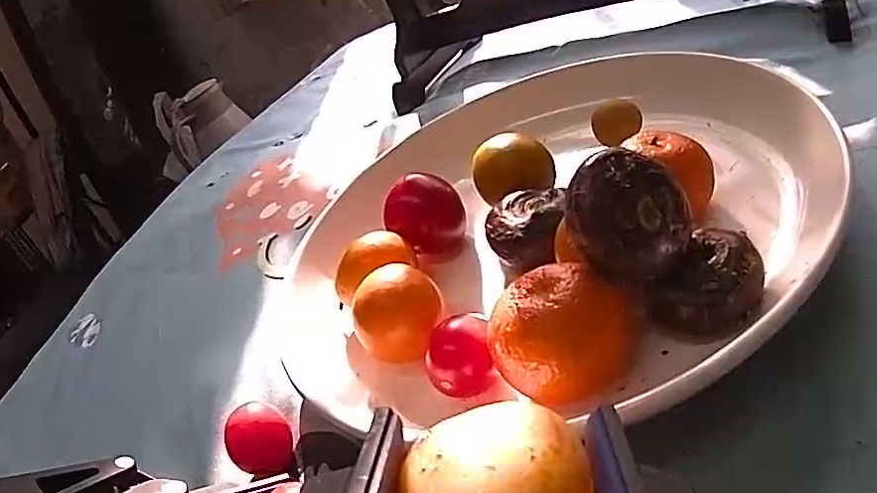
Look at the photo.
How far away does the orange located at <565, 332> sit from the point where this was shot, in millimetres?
180 mm from the camera.
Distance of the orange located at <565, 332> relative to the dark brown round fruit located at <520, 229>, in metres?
Somewhere around 0.077 m.
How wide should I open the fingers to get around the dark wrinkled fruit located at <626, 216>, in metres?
Close to 0.042 m.
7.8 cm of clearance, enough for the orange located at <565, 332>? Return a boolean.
true
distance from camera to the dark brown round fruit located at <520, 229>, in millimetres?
247 mm from the camera.
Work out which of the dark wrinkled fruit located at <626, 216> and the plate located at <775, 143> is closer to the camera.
That would be the dark wrinkled fruit.
